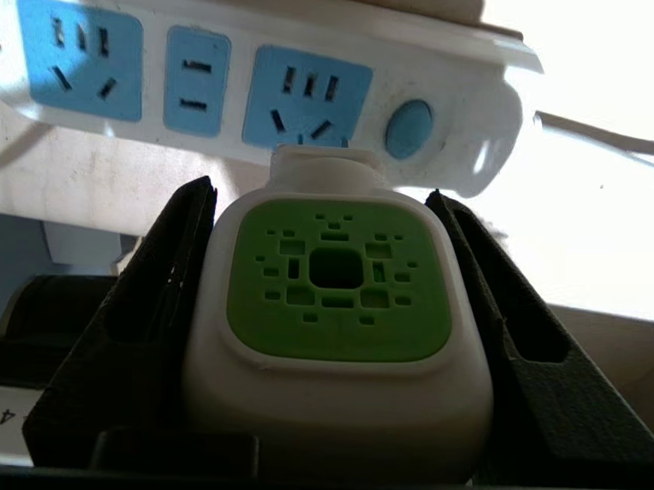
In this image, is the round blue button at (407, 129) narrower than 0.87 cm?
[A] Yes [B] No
B
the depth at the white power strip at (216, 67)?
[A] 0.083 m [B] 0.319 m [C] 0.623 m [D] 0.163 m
D
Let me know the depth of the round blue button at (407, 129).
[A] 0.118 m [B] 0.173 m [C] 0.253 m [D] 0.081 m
B
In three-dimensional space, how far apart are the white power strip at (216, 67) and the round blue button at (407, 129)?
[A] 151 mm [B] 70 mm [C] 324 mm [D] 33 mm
B
